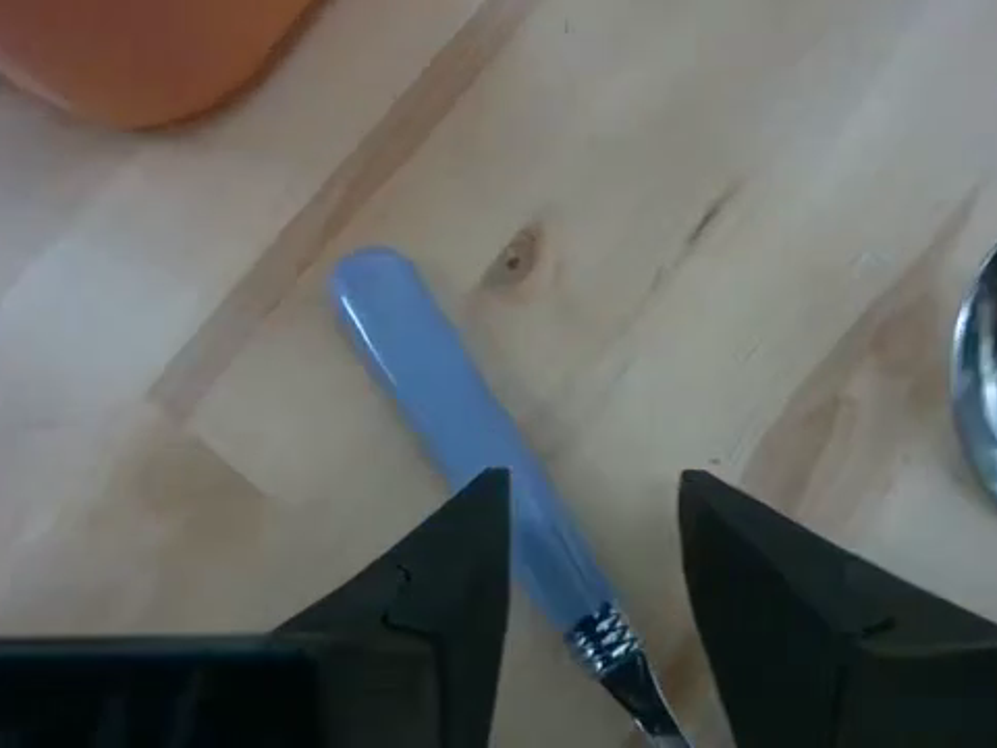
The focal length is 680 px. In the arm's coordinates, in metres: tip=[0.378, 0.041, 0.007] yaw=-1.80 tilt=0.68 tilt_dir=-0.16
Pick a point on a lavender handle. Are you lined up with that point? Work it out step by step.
Lavender handle: pixel (530, 530)
Going straight down, the gripper lands at: (596, 510)
Error right in the image ≈ -0.011 m
Error up in the image ≈ -0.005 m
Image right, in the arm's axes = (cos(yaw), sin(yaw)) = (cos(-1.80), sin(-1.80)) = (-0.227, -0.974)
Image up, in the arm's axes = (-sin(yaw), cos(yaw)) = (0.974, -0.227)
Move = error right · image right + error up · image up = -0.011 · (-0.227, -0.974) + (-0.005) · (0.974, -0.227) = (-0.002, 0.012) m
Target = tip + move = (0.378, 0.041) + (-0.002, 0.012) = (0.376, 0.053) m
Distance to move = √((-0.002)² + 0.012²) = 0.012 m
Lined up (within 0.02 m)? 0.012 < 0.02, so yes
